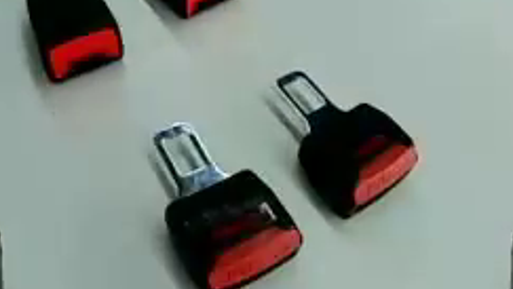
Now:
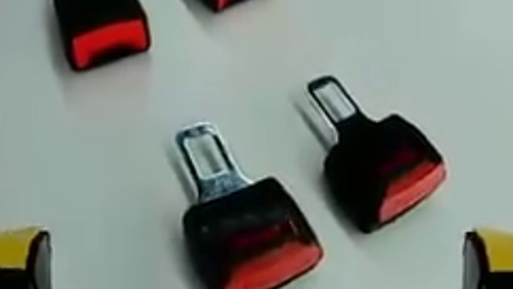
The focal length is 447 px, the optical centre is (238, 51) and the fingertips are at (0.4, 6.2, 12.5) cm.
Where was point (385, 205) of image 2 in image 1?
[359, 189]
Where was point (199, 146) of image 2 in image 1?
[176, 145]
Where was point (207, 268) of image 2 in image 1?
[192, 261]
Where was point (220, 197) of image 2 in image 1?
[199, 191]
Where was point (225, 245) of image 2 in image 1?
[208, 237]
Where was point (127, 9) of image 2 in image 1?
[100, 20]
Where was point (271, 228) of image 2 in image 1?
[251, 218]
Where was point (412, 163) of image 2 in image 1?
[383, 148]
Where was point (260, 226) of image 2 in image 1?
[240, 217]
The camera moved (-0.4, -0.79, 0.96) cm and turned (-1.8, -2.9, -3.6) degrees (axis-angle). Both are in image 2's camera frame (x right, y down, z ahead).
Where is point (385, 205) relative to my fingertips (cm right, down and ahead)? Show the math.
Match in image 1: (359, 189)
Lens distortion: too large to triangulate
Estimated depth ~ 19.7 cm
Right of the camera ~ 7.0 cm
Down from the camera ~ 7.4 cm
From the fingertips = (right, down, depth) - fingertips = (7.0, 7.4, 19.7) - (0.4, 6.2, 12.5) = (6.6, 1.2, 7.2) cm
If I closed now, would that point be between the fingertips? no
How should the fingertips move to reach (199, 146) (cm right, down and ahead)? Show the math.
Match in image 1: (176, 145)
Lens distortion: small
Corrected for the turn = (176, 145) rotated by (1.8, 2.9, 3.6) degrees = (194, 127)
Parallax in y = 127 - 146 = -19 px
Pixels from centre = 127 - 51 = 76 px
Depth = (focal length * move down - pixels from centre * move ahead) / parallax = (447 * (-0.79) - 76 * 0.96) / (-19) = (-353.13 - 72.96) / (-19) = -426.09 / (-19) = 22.4 cm
Right of the camera = (x - centre x) * depth / focal length = (199 - 238) * 22.4 / 447 = -2.0 cm
Down from the camera = (y - centre y) * depth / focal length = (146 - 51) * 22.4 / 447 = 4.8 cm
From the fingertips = (right, down, depth) - fingertips = (-2.0, 4.8, 22.4) - (0.4, 6.2, 12.5) = (-2.4, -1.4, 9.9) cm
If I closed now, would that point be between the fingertips? no
